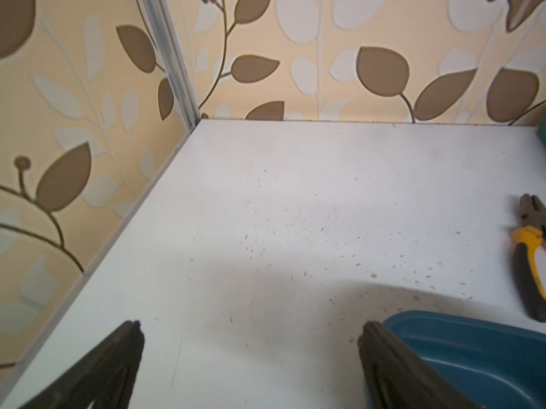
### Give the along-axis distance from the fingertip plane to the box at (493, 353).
The box at (493, 353) is 5.6 cm ahead.

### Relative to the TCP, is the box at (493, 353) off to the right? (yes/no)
yes

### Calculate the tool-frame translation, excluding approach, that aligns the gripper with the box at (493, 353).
It's 20.5 cm right and 10.6 cm down.

